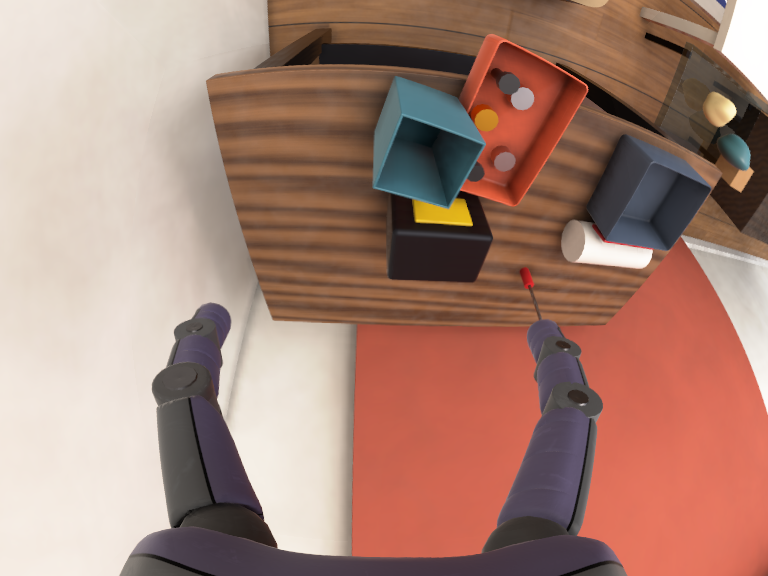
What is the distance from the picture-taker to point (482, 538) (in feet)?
1.80

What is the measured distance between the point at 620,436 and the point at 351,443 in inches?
30.62

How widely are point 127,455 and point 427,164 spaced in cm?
64.7

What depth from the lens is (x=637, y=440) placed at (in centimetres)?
68.0

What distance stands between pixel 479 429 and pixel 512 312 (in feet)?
1.01

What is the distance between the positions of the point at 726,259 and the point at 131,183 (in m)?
3.40

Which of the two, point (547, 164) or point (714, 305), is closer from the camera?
point (547, 164)

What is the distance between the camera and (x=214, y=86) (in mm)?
347

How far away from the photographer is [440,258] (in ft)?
1.46

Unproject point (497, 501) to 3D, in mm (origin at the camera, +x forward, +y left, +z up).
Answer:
(604, -263, -494)

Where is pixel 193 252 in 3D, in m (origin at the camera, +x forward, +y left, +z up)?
(0.632, 0.424, 0.079)

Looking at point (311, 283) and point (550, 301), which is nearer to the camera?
point (311, 283)

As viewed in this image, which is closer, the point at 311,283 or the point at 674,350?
the point at 311,283

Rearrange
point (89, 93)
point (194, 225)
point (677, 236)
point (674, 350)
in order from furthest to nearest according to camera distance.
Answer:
point (674, 350) → point (194, 225) → point (677, 236) → point (89, 93)

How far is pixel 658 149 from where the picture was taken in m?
0.38

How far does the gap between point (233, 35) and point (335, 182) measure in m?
0.61

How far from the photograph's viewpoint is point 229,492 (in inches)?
1.94

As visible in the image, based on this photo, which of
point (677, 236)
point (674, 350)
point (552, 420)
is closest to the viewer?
point (552, 420)

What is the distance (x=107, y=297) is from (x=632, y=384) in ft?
4.34

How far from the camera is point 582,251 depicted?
0.50 m

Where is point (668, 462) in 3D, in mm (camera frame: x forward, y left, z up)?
(621, -883, -542)

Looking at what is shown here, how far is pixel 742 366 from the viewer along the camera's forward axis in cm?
82.6

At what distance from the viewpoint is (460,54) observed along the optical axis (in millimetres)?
761
